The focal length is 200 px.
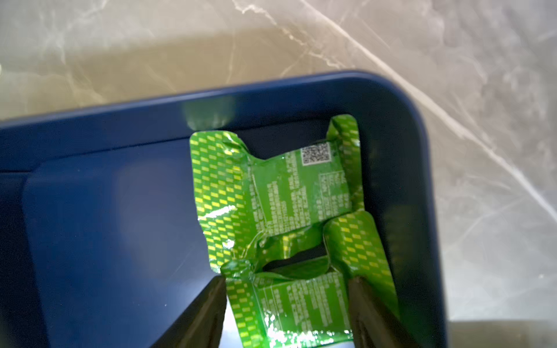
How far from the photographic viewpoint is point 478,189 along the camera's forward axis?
10.9cm

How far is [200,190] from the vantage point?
0.301 ft

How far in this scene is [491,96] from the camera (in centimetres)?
10.7

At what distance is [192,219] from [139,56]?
85 millimetres

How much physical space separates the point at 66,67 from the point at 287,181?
0.130 m

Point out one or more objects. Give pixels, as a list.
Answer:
- shallow navy blue storage box [105,129]

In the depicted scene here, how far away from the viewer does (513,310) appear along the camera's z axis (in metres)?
0.112

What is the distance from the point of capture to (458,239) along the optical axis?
110mm

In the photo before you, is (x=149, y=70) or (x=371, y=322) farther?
(x=149, y=70)

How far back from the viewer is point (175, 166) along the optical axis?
0.104 metres

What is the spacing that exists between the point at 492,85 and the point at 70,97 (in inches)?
8.97

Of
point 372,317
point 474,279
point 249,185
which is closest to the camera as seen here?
point 372,317

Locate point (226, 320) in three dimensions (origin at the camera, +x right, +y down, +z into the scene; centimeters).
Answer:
(-3.1, 7.5, 10.8)

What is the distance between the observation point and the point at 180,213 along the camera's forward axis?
0.346 ft

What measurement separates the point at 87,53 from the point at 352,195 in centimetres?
15.2

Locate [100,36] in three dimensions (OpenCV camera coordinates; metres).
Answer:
(-0.096, -0.068, 0.103)

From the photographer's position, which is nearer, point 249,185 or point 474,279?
point 249,185

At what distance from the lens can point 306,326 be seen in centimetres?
8.9
